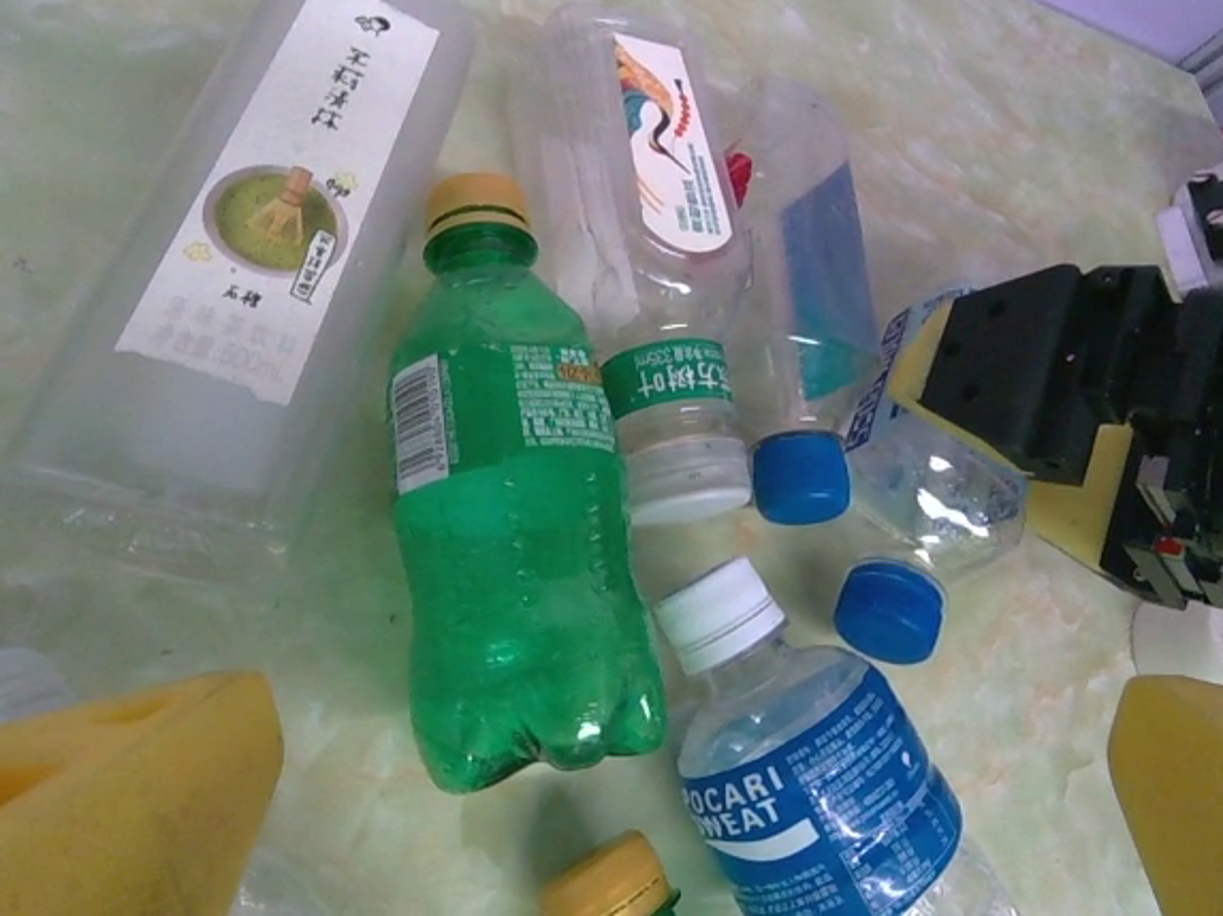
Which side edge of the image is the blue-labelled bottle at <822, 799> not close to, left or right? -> left
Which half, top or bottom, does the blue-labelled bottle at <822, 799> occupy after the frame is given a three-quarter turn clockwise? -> top
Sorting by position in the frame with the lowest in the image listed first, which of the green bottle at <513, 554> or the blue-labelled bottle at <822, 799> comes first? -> the blue-labelled bottle
